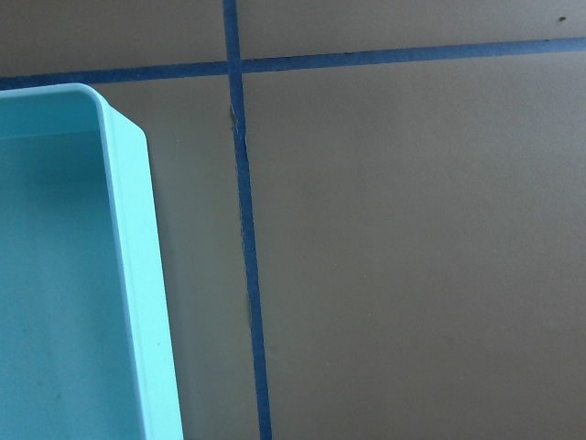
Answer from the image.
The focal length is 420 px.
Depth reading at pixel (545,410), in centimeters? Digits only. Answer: 36.7
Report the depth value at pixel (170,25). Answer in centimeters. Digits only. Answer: 32.4
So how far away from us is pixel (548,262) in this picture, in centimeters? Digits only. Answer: 35.5
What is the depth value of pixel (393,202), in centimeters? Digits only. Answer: 34.4
